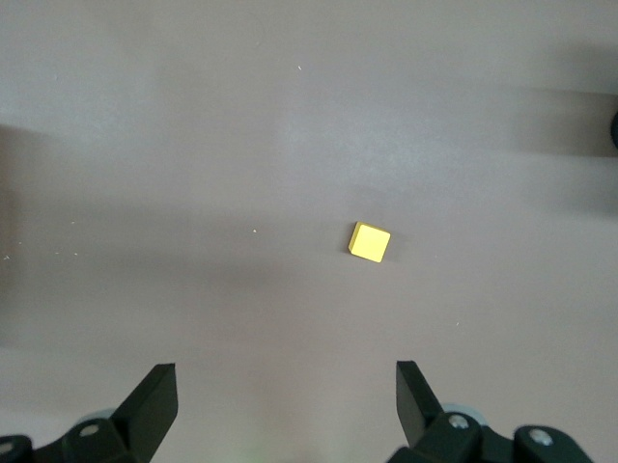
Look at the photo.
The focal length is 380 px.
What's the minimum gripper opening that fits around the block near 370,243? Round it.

Approx. 6 cm

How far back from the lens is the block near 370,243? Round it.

Approx. 59 cm

